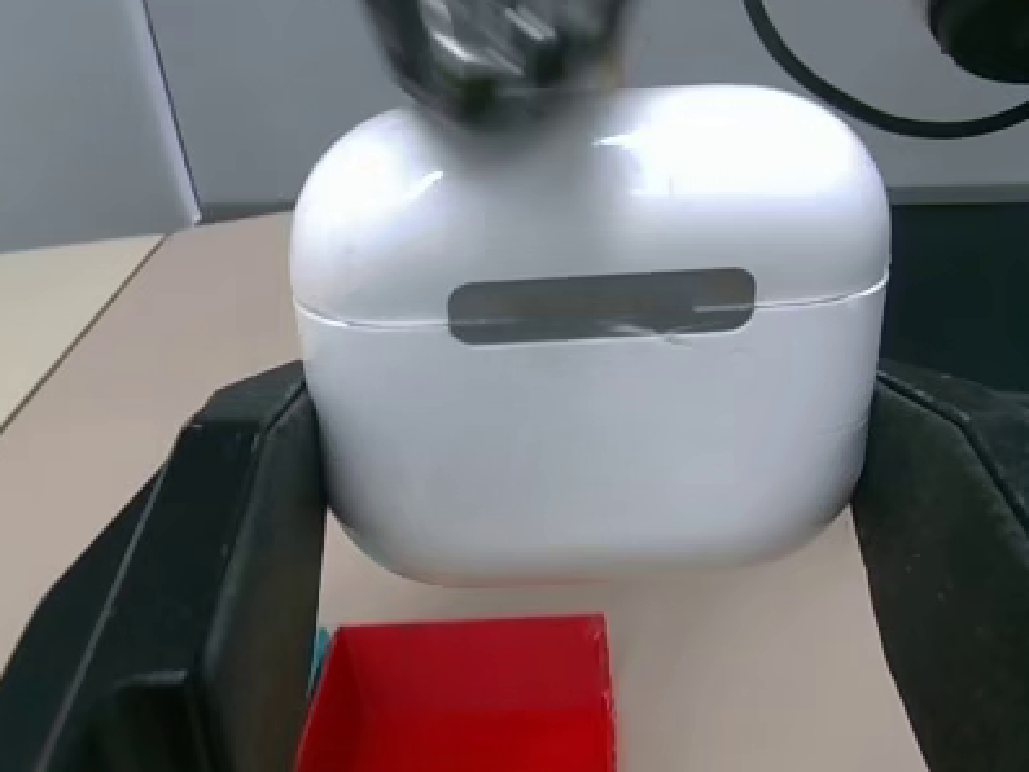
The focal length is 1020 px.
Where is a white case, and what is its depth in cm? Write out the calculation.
Pixel: (636, 413)
Opposite edges: (303, 359), (879, 312)
Apparent size = √((879 - 303)² + (359 - 312)²) = 578 px
Actual size ≈ 4.8 cm
Distance from the camera = focal length × actual size / apparent size = 1020 × 4.8 / 578 = 8.5 cm
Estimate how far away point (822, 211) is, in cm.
8.0
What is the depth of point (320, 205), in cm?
8.3
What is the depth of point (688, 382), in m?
0.083
